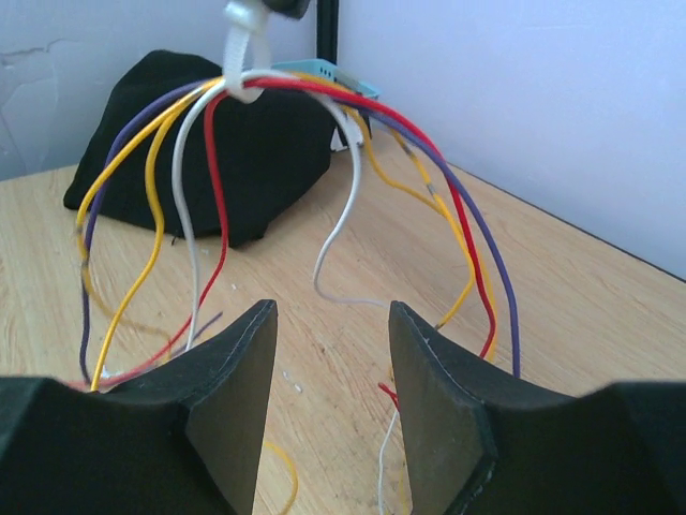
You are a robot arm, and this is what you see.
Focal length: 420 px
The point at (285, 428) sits 0.304 m from the camera.
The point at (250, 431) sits 0.108 m from the camera.
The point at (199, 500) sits 0.076 m from the camera.
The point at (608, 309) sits 0.410 m from the camera.
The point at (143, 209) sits 0.479 m from the camera.
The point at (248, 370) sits 0.105 m from the camera.
